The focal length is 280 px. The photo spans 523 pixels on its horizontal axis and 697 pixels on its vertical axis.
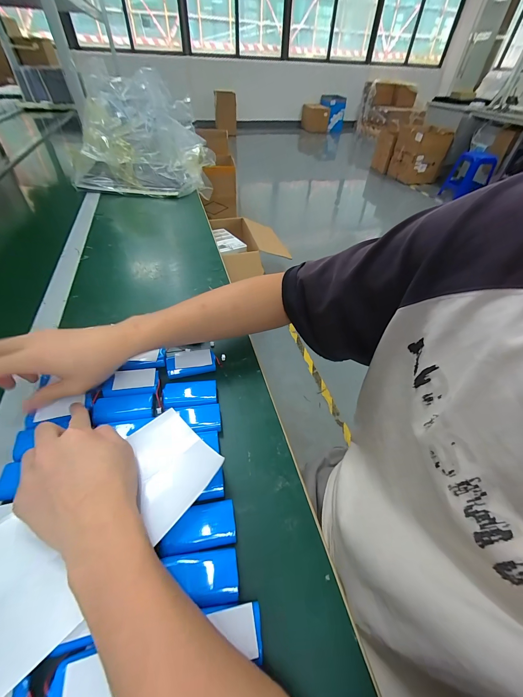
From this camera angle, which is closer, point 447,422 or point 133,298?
point 447,422

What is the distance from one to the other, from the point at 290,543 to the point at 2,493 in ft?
0.933

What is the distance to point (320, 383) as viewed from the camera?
1273 mm

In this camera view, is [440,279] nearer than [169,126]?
Yes

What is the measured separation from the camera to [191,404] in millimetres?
351

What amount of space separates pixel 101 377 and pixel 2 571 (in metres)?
0.176

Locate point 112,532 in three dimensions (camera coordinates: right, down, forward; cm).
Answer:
(-11.2, 13.9, 21.0)

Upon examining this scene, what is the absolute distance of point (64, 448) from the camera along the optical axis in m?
0.241

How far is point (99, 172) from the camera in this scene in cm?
84.7

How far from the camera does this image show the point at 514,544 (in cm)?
17.7

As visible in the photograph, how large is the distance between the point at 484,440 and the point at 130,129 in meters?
1.057

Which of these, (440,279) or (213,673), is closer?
(213,673)

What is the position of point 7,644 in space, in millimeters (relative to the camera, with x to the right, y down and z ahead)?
(-176, 206, 193)

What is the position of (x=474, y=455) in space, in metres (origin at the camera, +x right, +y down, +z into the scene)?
(0.159, 0.080, 0.208)

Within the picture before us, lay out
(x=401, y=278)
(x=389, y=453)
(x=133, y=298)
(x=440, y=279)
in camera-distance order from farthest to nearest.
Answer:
1. (x=133, y=298)
2. (x=389, y=453)
3. (x=401, y=278)
4. (x=440, y=279)

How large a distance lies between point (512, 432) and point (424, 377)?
0.088m

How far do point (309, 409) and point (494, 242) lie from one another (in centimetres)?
105.4

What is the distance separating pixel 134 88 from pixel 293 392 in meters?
1.145

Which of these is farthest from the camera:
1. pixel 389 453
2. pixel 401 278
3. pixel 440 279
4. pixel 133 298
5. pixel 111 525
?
pixel 133 298

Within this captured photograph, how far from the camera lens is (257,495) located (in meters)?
0.299

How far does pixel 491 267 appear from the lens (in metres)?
0.210

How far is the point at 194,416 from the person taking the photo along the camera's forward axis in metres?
0.340

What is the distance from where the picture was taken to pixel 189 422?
33.3cm
